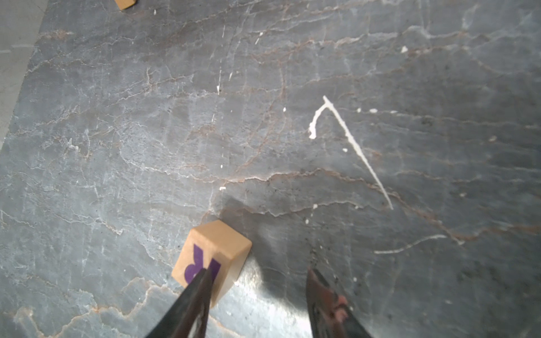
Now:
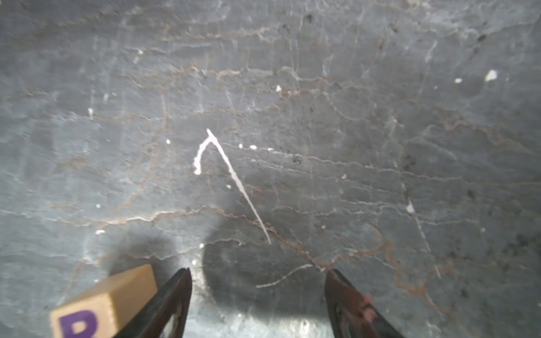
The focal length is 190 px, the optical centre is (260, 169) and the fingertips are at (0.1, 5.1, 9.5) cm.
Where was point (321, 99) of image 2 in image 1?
[460, 54]
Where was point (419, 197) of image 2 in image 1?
out of view
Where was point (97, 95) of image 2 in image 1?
[223, 74]
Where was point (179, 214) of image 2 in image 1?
[293, 175]
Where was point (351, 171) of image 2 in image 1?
[503, 132]
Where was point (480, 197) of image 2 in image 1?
out of view
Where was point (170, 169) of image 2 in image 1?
[286, 134]
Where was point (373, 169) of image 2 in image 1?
[538, 129]
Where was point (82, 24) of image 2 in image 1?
[214, 18]
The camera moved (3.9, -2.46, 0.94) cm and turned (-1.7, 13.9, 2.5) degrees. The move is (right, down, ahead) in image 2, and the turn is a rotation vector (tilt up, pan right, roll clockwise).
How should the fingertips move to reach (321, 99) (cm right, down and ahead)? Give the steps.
Match in image 1: (460, 54)
Lens distortion: small
Corrected for the turn = (460, 54) rotated by (1.7, -13.9, -2.5) degrees = (380, 62)
Parallax in x = 380 − 321 = 59 px
Pixels from centre = 380 − 260 = 120 px
Depth = (focal length × move right − pixels from centre × move ahead) ÷ parallax = (190 × 3.9 − 120 × 0.94) ÷ 59 = (741 − 112.8) ÷ 59 = 628.2 ÷ 59 = 10.6 cm
Right of the camera ≈ 3.4 cm
Down from the camera ≈ -3.7 cm
From the fingertips = (right, down, depth) − fingertips = (3.4, -3.7, 10.6) − (0.1, 5.1, 9.5) = (3.3, -8.8, 1.1) cm
Between the fingers? no
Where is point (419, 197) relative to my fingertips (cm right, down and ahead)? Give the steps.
Match in image 1: out of view, so can't triangulate
Depth by eye ≈ 10.1 cm
Right of the camera = (x − centre x) × depth ÷ focal length = (419 − 260) × 10.1 ÷ 190 = 8.5 cm
Down from the camera = (y − centre y) × depth ÷ focal length = (197 − 169) × 10.1 ÷ 190 = 1.5 cm
From the fingertips = (right, down, depth) − fingertips = (8.5, 1.5, 10.1) − (0.1, 5.1, 9.5) = (8.4, -3.6, 0.6) cm
Between the fingers? no
